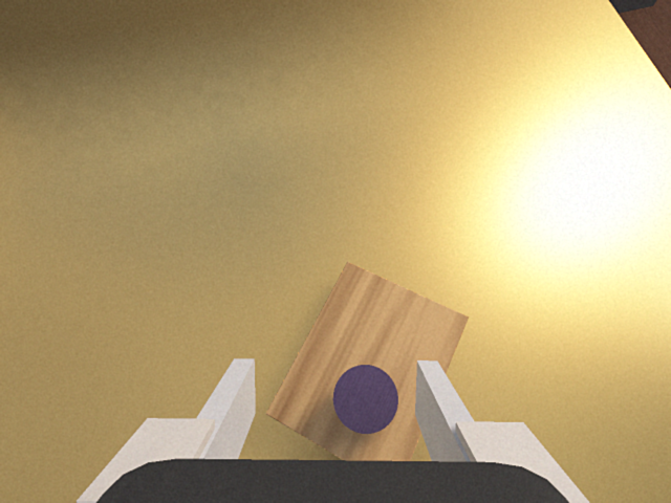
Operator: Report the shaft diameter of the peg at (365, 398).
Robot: approximately 30 mm
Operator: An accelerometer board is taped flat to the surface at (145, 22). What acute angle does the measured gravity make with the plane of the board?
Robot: approximately 90 degrees
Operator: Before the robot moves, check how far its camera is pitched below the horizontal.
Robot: approximately 67 degrees
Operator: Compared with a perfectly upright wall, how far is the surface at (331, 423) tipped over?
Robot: approximately 90 degrees
